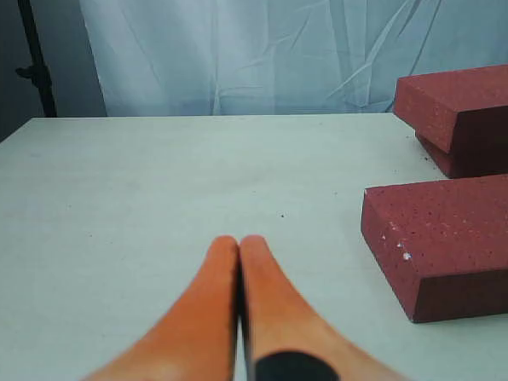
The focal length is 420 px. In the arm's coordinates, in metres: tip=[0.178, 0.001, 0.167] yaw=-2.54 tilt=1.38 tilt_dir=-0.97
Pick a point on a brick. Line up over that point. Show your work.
Brick: pixel (436, 235)
Spot straight below the gripper: below the picture
Offset right in the picture: about 0.159 m
Offset up in the picture: about 0.170 m
Picture right, in the arm's axes = (cos(yaw), sin(yaw)) = (cos(-2.54), sin(-2.54)) = (-0.824, -0.566)
Picture up, in the arm's axes = (-sin(yaw), cos(yaw)) = (0.566, -0.824)
Move = offset right * picture right + offset up * picture up = 0.159 * (-0.824, -0.566) + 0.170 * (0.566, -0.824) = (-0.035, -0.230) m
Target = tip + move = (0.178, 0.001) + (-0.035, -0.230) = (0.143, -0.229) m
Length of the move = sqrt((-0.035)^2 + (-0.230)^2) = 0.233 m
Lined up before the move (within 0.02 m)? 0.233 >= 0.02, so no
